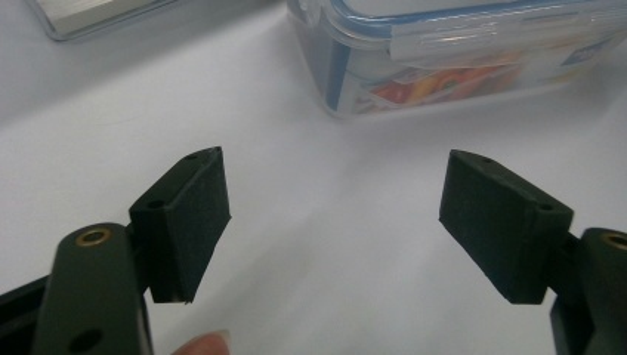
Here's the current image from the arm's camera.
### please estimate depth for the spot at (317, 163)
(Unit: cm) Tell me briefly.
From the viewpoint of this photo, the spot at (317, 163) is 17.0 cm away.

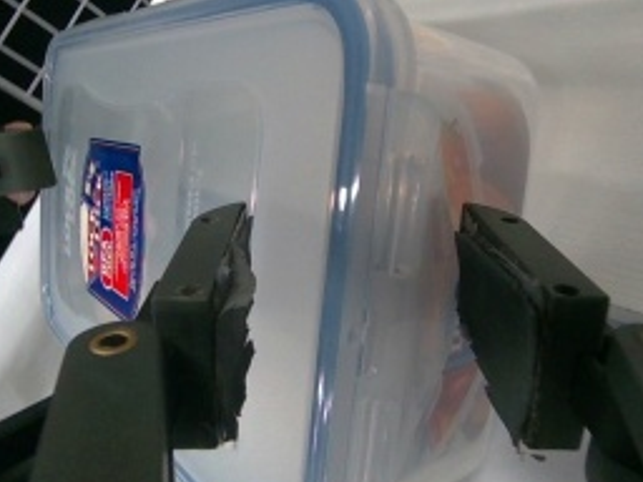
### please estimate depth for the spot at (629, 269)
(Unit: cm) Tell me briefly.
From the viewpoint of this photo, the spot at (629, 269) is 13.3 cm away.

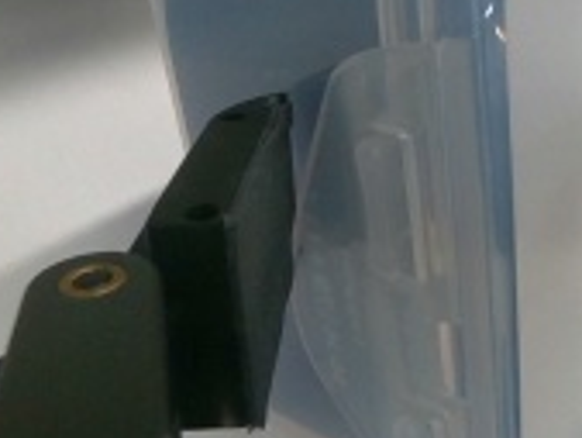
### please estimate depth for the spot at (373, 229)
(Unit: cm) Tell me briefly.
From the viewpoint of this photo, the spot at (373, 229) is 11.0 cm away.

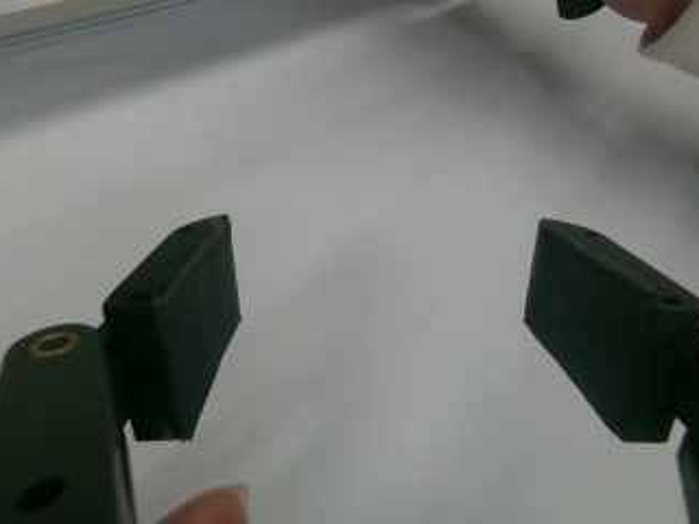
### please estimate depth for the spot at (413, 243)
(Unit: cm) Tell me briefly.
From the viewpoint of this photo, the spot at (413, 243) is 19.6 cm away.

